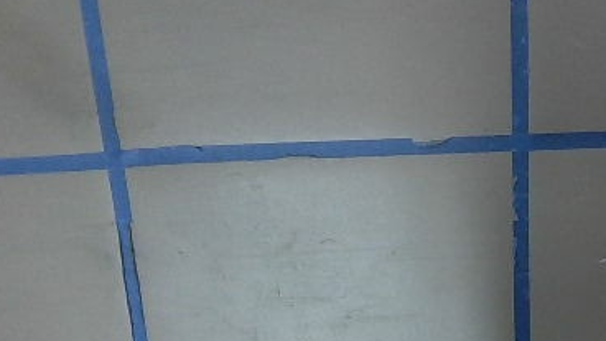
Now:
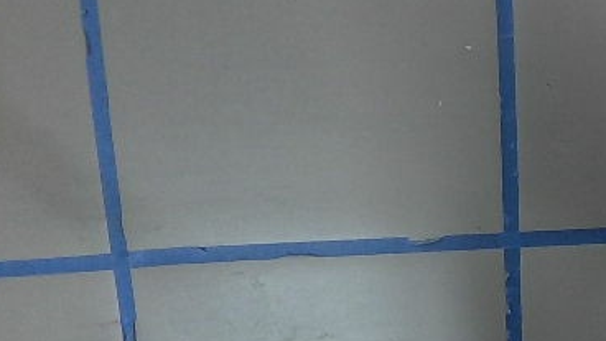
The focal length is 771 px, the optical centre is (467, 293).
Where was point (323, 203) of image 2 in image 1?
[323, 101]
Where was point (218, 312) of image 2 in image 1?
[216, 214]
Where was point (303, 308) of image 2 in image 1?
[304, 212]
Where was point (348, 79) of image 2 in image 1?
out of view
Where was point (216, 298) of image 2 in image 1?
[214, 201]
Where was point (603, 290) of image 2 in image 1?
out of view
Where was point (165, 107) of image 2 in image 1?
out of view
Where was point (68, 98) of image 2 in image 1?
out of view
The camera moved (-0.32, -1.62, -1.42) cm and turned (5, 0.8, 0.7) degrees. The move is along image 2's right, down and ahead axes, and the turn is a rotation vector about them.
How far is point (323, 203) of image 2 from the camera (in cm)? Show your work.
Same point in image 1: (323, 101)
Lens distortion: small
With the camera's turn undone = (323, 101) rotated by (-5, -0.8, -0.7) degrees = (313, 172)
Parallax in y = 172 - 203 = -31 px
Pixels from centre = 172 - 293 = -121 px
Depth = (focal length * move down - pixels from centre * move ahead) / parallax = (771 * (-1.62) - (-121) * (-1.42)) / (-31) = (-1249.02 - 171.82) / (-31) = -1420.84 / (-31) = 45.8 cm
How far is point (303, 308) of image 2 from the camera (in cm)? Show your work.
Same point in image 1: (304, 212)
Lens distortion: small
With the camera's turn undone = (304, 212) rotated by (-5, -0.8, -0.7) degrees = (293, 281)
Parallax in y = 281 - 308 = -27 px
Pixels from centre = 281 - 293 = -12 px
Depth = (focal length * move down - pixels from centre * move ahead) / parallax = (771 * (-1.62) - (-12) * (-1.42)) / (-27) = (-1249.02 - 17.04) / (-27) = -1266.06 / (-27) = 46.9 cm
